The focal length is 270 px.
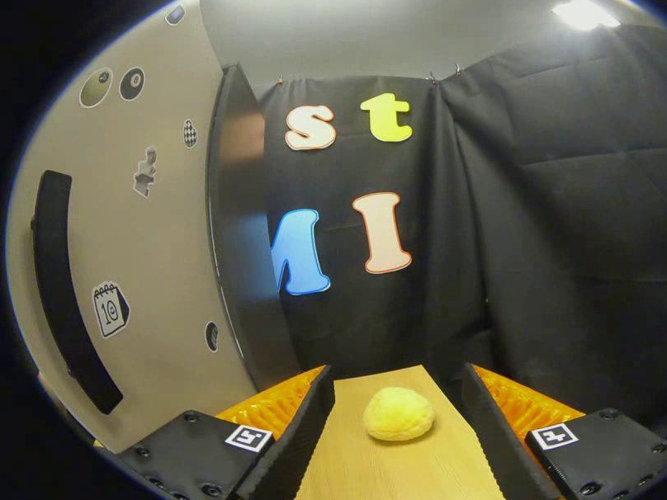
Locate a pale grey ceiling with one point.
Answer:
(380, 16)

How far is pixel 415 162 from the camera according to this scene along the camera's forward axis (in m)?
0.816

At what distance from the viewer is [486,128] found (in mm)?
644

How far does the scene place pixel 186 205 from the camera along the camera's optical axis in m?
0.291

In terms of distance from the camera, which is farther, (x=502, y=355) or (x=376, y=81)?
(x=376, y=81)

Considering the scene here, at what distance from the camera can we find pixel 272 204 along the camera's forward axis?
817 millimetres

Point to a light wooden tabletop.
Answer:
(380, 486)

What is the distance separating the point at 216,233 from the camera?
36.0cm

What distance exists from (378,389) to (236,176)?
713 millimetres

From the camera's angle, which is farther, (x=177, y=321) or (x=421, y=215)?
(x=421, y=215)

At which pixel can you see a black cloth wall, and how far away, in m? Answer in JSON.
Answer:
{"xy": [611, 230], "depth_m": 0.355}

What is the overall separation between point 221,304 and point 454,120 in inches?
36.84

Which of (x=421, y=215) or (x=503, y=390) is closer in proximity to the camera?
(x=503, y=390)

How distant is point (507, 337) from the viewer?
2.058 feet

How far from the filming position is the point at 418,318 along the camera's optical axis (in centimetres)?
80.6

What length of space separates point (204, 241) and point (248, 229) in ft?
0.567

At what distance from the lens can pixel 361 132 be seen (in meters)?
0.843

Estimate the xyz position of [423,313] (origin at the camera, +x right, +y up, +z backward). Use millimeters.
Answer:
(294, -239, -811)

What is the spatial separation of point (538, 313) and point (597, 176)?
0.461m

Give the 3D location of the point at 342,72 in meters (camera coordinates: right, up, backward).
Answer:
(-0.019, 0.854, -0.888)

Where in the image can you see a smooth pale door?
(139, 239)
